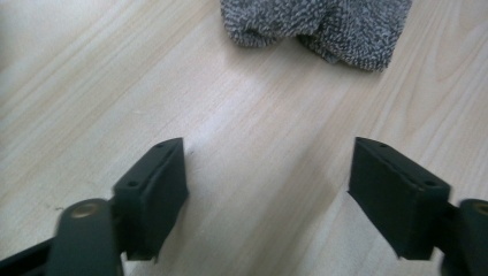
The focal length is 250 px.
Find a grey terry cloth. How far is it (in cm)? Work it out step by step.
Location: (348, 30)
Edge pixels: (229, 35), (399, 35)
Apparent span = 399 − 229 = 170 px
Physical span ≈ 8.4 cm
Depth = focal length × physical span ÷ apparent span = 250 × 8.4 ÷ 170 = 12.4 cm
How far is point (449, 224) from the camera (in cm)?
6.0
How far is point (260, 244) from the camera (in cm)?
10.2
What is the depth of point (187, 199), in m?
0.104
